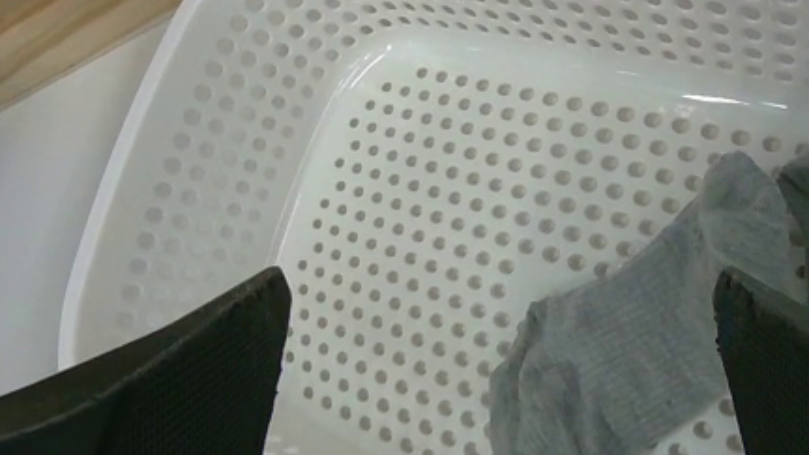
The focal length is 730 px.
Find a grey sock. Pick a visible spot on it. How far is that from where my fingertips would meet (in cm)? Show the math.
Where the fingertips would meet: pixel (498, 285), depth ≈ 14.9 cm
Grey sock: pixel (613, 360), depth ≈ 25.5 cm
Forward = object depth - fingertip depth = 25.5 - 14.9 = 10.6 cm
Right of the fingertips ≈ 3.9 cm
Down from the fingertips ≈ 4.1 cm
Straight-line distance = √(forward² + right² + down²) = √(10.6² + 3.9² + 4.1²) = 12.0 cm
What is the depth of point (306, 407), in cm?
33.4
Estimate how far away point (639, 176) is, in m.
0.291
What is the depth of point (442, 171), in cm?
33.3
